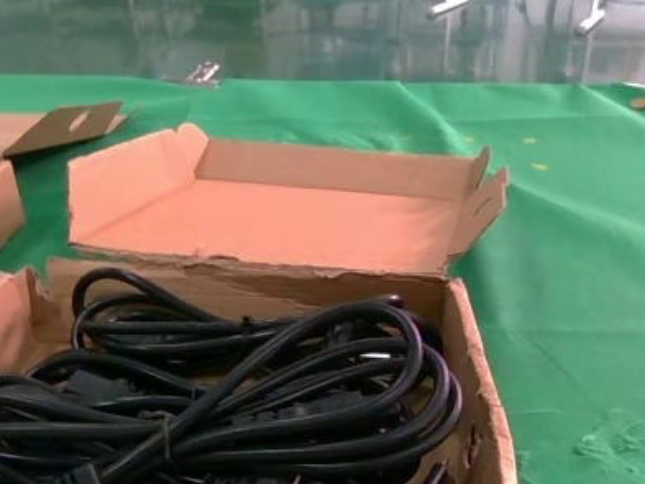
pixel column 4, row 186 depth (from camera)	46 cm
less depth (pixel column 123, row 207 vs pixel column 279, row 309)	pixel column 279, row 309
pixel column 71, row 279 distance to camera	37 cm
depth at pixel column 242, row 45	336 cm
